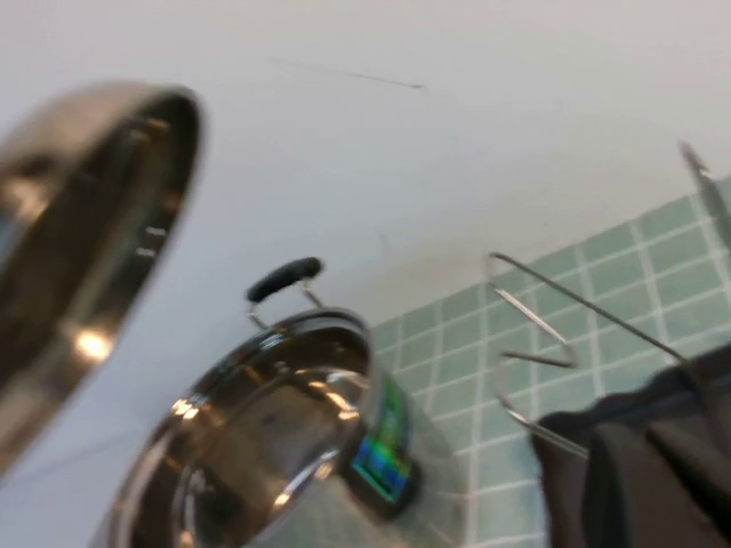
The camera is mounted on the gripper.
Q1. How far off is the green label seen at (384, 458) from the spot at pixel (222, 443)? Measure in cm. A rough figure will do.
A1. Around 21 cm.

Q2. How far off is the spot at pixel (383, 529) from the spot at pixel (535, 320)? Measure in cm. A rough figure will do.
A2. Around 22 cm.

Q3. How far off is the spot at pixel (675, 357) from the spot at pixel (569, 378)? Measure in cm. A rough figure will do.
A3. Around 7 cm.

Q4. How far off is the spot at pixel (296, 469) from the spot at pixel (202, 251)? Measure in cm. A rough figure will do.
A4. Around 27 cm.

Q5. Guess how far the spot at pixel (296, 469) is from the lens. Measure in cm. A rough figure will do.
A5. Around 57 cm.

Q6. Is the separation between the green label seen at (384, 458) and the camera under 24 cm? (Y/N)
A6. N.

